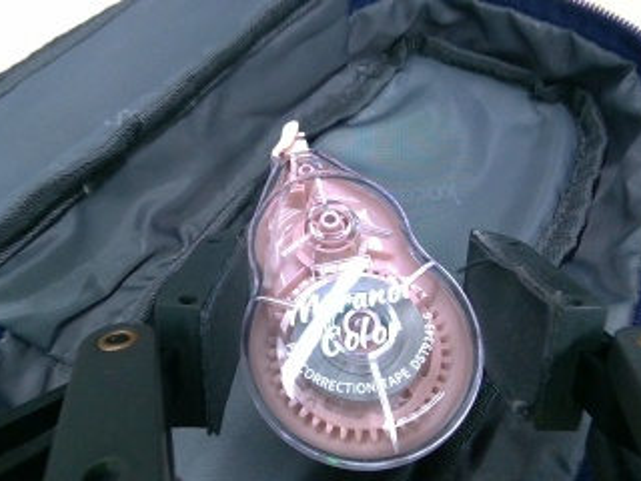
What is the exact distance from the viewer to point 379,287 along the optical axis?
84 mm

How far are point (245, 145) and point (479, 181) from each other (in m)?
0.084

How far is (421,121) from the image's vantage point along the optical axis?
0.169 m

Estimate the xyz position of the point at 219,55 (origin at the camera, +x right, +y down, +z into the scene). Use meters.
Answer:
(-0.031, -0.056, 0.131)

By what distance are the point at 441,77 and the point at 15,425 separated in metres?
0.179

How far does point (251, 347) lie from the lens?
85 mm

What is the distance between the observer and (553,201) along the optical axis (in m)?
0.142

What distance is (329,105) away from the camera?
0.170 metres

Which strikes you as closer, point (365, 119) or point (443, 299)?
point (443, 299)

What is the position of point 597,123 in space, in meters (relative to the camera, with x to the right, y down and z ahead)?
(0.097, -0.041, 0.151)

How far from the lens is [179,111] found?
12.9 centimetres

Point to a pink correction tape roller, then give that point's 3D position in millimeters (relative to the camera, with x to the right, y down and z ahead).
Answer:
[351, 341], at (6, 19, 80)

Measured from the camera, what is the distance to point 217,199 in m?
0.149

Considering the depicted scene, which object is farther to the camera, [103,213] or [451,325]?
[103,213]

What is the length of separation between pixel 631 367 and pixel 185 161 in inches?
4.87

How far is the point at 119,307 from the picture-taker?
131 millimetres

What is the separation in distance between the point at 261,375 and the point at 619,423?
0.058 metres

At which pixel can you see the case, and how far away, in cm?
[457,141], 16.5 cm

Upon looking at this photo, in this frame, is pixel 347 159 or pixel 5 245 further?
pixel 347 159
